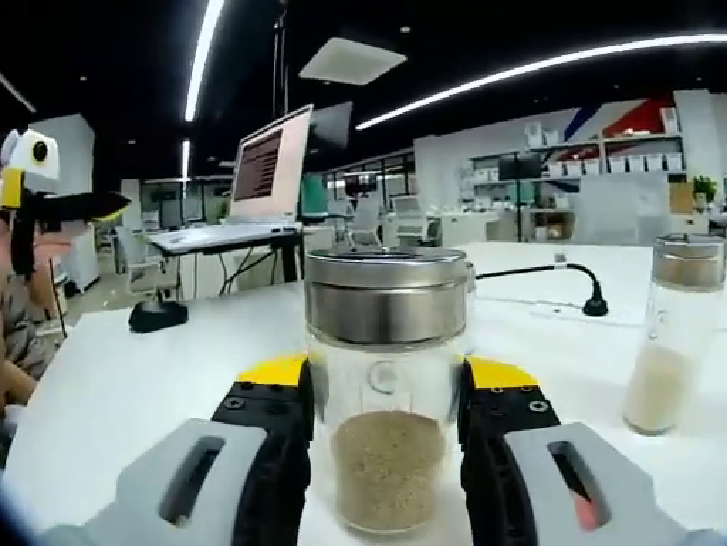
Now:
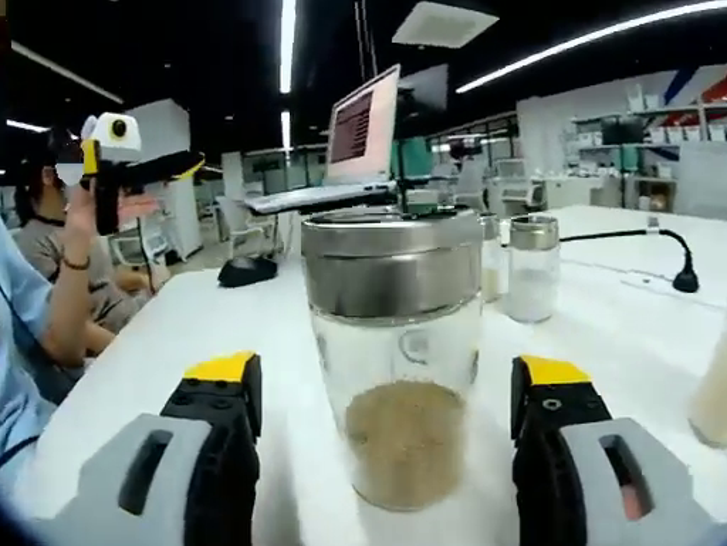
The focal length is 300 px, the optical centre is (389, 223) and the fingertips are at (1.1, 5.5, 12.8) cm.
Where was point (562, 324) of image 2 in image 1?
[482, 353]
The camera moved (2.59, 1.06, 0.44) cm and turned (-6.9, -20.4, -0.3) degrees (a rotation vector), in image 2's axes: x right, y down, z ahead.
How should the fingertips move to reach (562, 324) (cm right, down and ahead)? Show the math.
Same point in image 1: (482, 353)
Lens distortion: too large to triangulate
Estimated depth ≈ 22.0 cm
Right of the camera ≈ 15.3 cm
Down from the camera ≈ 8.9 cm
From the fingertips = (right, down, depth) − fingertips = (15.3, 8.9, 22.0) − (1.1, 5.5, 12.8) = (14.2, 3.4, 9.2) cm
Between the fingers? no
